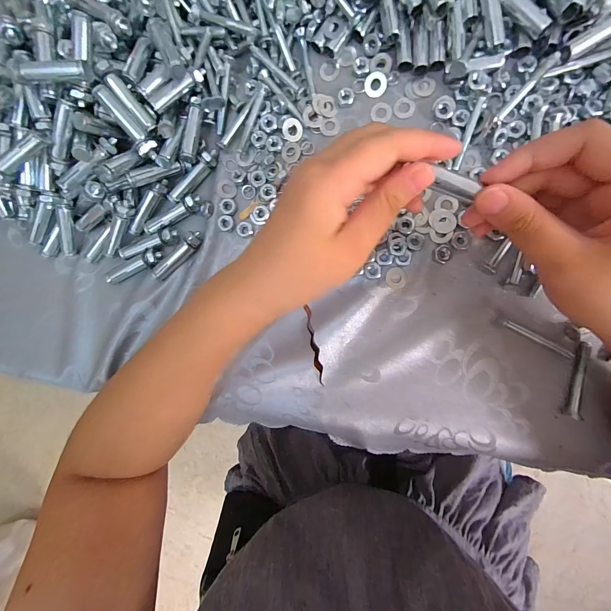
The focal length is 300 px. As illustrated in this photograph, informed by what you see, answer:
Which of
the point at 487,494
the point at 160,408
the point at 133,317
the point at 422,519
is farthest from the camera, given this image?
the point at 487,494

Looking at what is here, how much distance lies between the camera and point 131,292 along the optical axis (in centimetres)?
27.0

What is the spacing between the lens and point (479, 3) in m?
0.214

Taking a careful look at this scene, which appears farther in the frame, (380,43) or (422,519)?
(422,519)

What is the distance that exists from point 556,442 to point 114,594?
0.315 m

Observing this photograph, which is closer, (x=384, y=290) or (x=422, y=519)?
(x=384, y=290)

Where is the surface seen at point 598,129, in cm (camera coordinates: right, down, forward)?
(12.5, -7.5, 12.9)

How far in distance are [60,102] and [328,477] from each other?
44.3 centimetres

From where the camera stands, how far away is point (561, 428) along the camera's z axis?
0.220 m

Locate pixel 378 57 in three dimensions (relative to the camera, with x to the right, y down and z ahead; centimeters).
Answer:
(5.6, -19.3, 23.5)

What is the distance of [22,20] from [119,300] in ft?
0.712

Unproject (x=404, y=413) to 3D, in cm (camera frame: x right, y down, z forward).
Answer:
(7.8, 8.5, 23.8)

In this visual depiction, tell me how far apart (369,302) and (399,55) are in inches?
7.45

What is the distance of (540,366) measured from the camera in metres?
0.223

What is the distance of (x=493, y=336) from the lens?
0.750 ft

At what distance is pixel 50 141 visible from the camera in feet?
0.736

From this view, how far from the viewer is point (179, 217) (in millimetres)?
262

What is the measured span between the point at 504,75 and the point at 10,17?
0.362 meters

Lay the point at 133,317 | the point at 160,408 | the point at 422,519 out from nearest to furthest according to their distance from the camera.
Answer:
the point at 160,408 < the point at 133,317 < the point at 422,519

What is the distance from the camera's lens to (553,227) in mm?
143

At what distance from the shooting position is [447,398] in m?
0.231

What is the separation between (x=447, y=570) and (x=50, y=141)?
44.6cm

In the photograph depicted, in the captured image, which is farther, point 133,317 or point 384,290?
point 133,317
